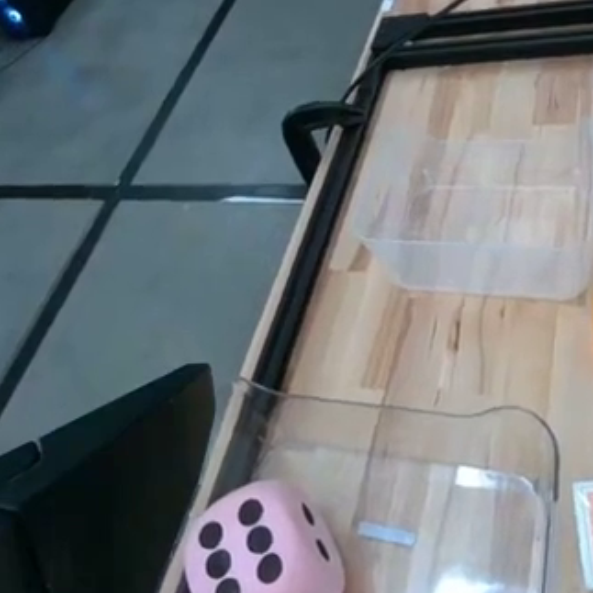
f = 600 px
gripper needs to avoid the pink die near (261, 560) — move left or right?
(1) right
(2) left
1
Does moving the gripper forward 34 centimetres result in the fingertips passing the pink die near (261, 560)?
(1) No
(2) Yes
2
